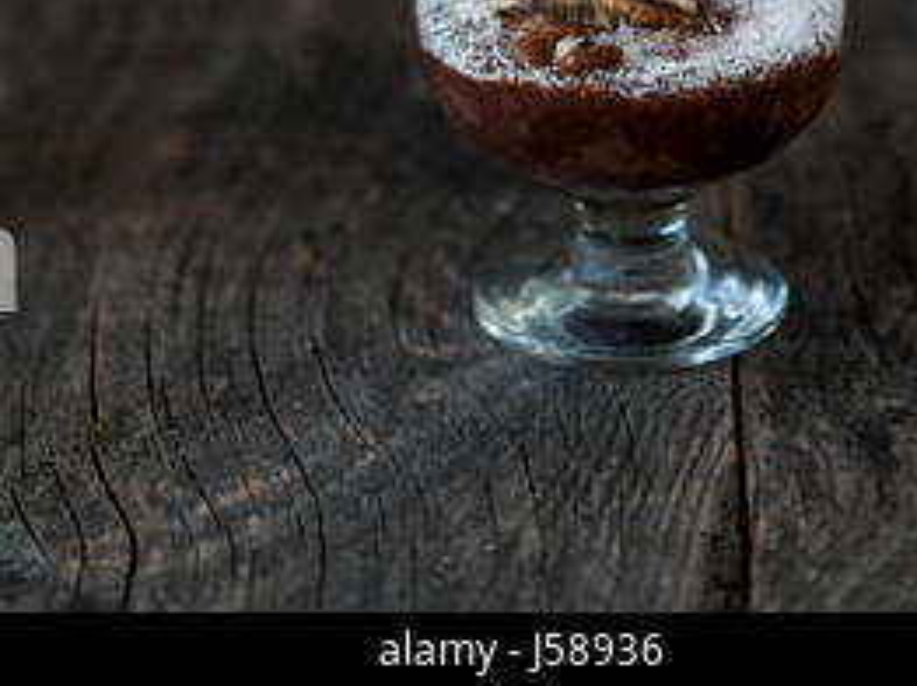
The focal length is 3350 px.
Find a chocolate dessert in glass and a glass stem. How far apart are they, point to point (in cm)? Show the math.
Chocolate dessert in glass: pixel (635, 15), depth ~ 67.8 cm
Glass stem: pixel (635, 253), depth ~ 71.9 cm
Gap in the image plane ~ 5.3 cm
Depth gap = 71.9 - 67.8 = 4.1 cm
Distance = sqrt(gap in the image plane**2 + depth gap**2) = sqrt(5.3**2 + 4.1**2) = 6.7 cm
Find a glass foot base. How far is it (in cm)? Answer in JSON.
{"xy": [635, 313], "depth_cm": 71.0}
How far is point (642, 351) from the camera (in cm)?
69.6
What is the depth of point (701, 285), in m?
0.720
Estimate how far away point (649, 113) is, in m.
0.669
